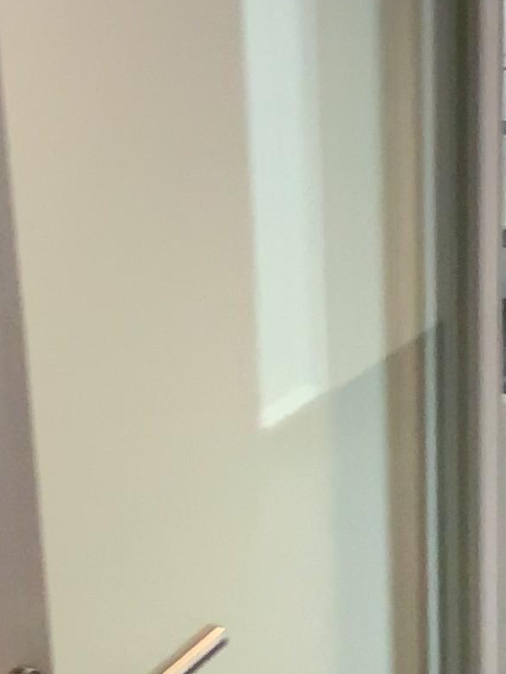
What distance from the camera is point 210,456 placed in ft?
4.92

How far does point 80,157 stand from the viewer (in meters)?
1.25

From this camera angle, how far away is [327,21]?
1.56m

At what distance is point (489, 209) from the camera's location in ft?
5.58

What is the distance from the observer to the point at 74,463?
1.31 meters

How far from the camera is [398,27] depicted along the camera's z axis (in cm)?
169

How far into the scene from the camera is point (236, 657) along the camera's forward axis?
1615mm

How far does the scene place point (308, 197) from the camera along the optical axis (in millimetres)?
1583

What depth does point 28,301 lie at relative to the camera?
1224 millimetres
